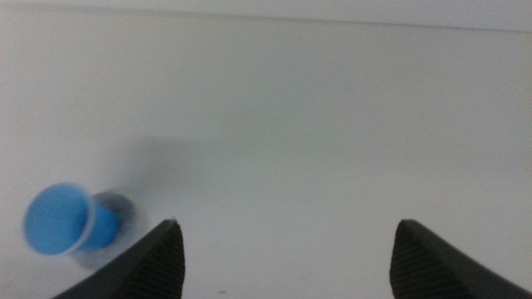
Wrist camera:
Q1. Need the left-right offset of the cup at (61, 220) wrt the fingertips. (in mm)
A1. Something like 210 millimetres to the left.

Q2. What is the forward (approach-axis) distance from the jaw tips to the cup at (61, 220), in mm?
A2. Around 226 millimetres forward.

